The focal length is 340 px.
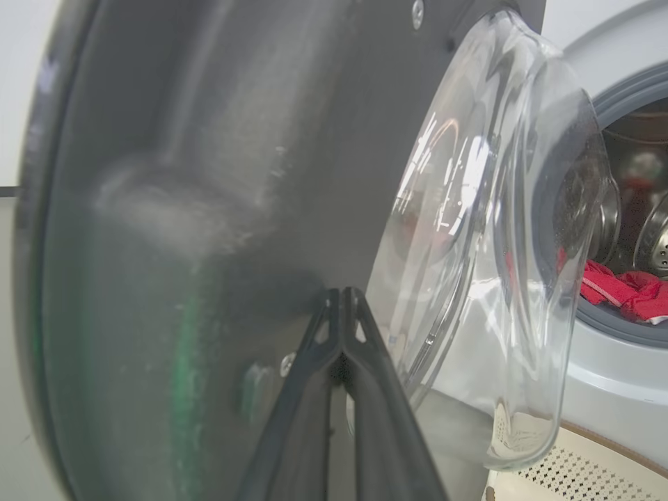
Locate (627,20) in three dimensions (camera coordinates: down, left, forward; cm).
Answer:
(-23.6, -29.8, 32.9)

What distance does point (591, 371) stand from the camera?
18.43 inches

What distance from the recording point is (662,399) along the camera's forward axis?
41.7 centimetres

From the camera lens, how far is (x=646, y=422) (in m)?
0.433

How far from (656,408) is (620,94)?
0.409m

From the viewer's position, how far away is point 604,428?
1.545 feet

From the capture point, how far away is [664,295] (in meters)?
0.431

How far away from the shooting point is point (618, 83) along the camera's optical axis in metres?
0.356

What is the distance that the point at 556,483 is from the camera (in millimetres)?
522

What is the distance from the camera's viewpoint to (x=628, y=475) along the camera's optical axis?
45.7 centimetres

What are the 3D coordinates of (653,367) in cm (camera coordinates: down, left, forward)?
(15.8, -43.3, 42.3)

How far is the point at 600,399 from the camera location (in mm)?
459

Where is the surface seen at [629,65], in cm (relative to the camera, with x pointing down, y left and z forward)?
(-19.8, -31.4, 34.6)
